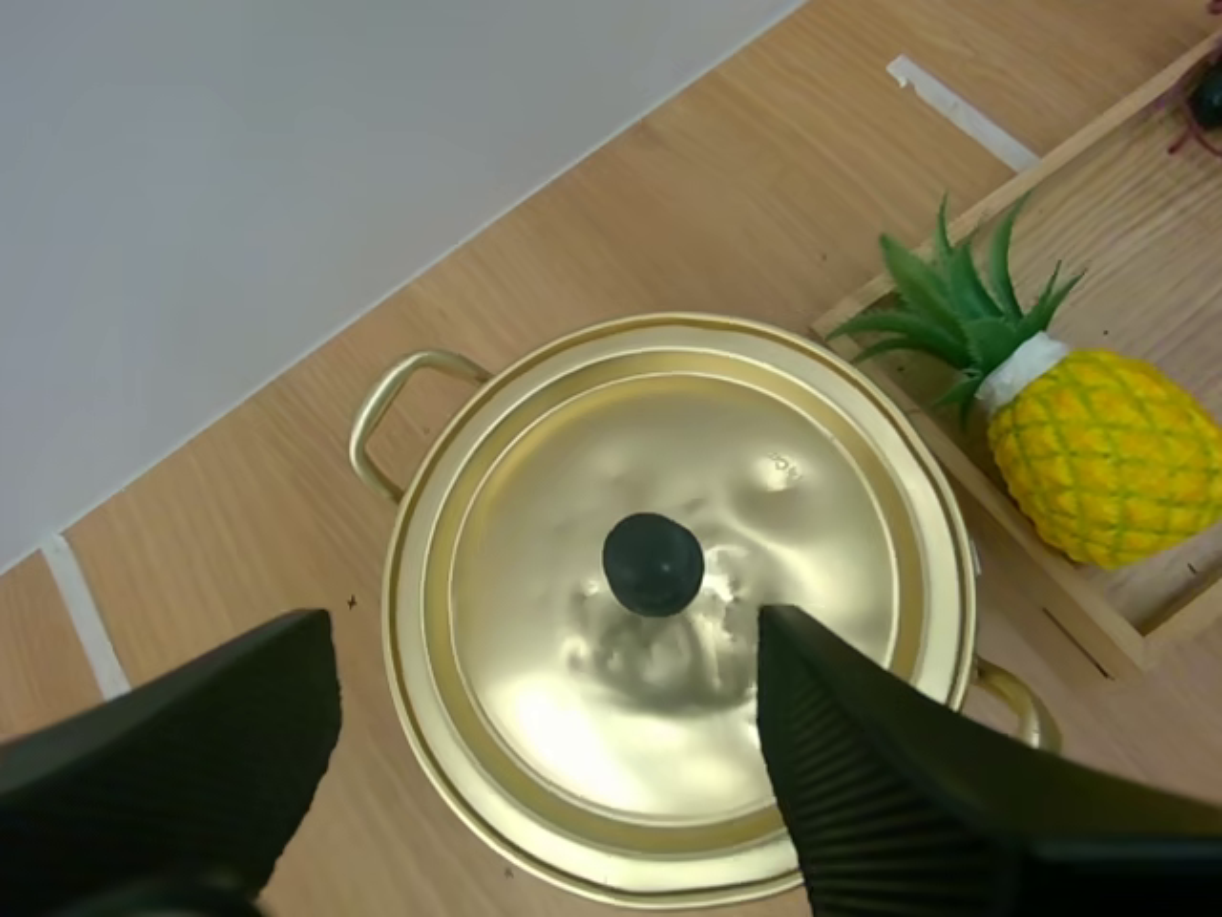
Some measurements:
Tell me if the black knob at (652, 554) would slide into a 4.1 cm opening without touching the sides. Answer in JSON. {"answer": true}
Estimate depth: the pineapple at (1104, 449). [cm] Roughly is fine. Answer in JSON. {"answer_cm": 21}
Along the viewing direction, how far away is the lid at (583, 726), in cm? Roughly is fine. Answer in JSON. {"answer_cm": 21}
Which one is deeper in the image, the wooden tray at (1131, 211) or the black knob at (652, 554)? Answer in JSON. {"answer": "wooden tray"}
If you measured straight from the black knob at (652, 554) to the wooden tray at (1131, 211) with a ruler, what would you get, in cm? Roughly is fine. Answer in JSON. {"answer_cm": 25}
